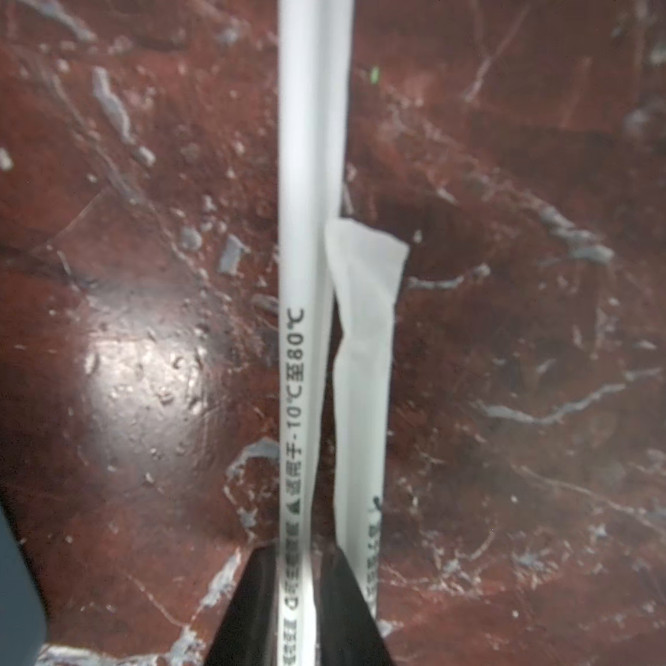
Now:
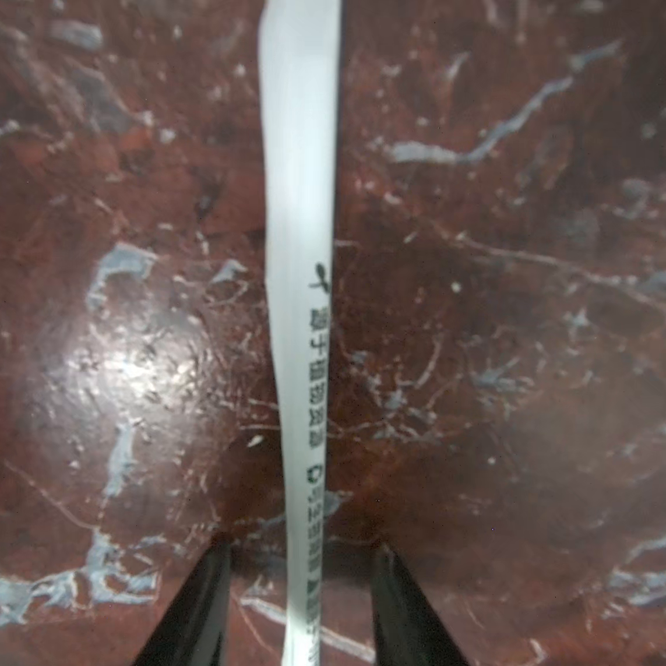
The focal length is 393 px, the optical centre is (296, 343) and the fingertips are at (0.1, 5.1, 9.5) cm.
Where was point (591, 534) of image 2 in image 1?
out of view
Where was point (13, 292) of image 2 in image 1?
[168, 459]
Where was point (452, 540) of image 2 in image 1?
[473, 664]
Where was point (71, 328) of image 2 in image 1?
[209, 488]
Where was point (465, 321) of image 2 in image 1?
[515, 521]
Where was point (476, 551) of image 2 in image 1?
out of view
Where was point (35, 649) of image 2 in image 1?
out of view
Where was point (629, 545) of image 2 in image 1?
out of view
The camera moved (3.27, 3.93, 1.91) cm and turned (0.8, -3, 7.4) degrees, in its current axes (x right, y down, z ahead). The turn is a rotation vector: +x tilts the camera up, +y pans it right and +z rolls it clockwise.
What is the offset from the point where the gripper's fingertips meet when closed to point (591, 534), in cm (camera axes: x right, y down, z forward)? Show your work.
Match in image 1: out of view, so can't triangulate
Depth ~ 9.2 cm
Right of the camera ~ 6.9 cm
Down from the camera ~ 4.2 cm
From the fingertips = (right, down, depth) - fingertips = (6.9, 4.2, 9.2) - (0.1, 5.1, 9.5) = (6.8, -0.9, -0.3) cm
Would the fingertips close on that exact spot? no
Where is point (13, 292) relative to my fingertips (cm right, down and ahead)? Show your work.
Match in image 1: (168, 459)
Lens distortion: small
Without the rotation = (168, 459) rotated by (-0.8, 3, -7.4) degrees = (206, 477)
Shift in x = 206 - 13 = 193 px
Pixels from centre = 206 - 296 = -90 px
Depth = (focal length * move right - pixels from centre * move ahead) / shift = (393 * 3.27 - (-90) * 1.91) / 193 = (1285.11 - (-171.9)) / 193 = 1457.01 / 193 = 7.5 cm
Right of the camera = (x - centre x) * depth / focal length = (13 - 296) * 7.5 / 393 = -5.4 cm
Down from the camera = (y - centre y) * depth / focal length = (292 - 343) * 7.5 / 393 = -1.0 cm
From the fingertips = (right, down, depth) - fingertips = (-5.4, -1.0, 7.5) - (0.1, 5.1, 9.5) = (-5.5, -6.1, -2.0) cm
Would the fingertips close on that exact spot? no
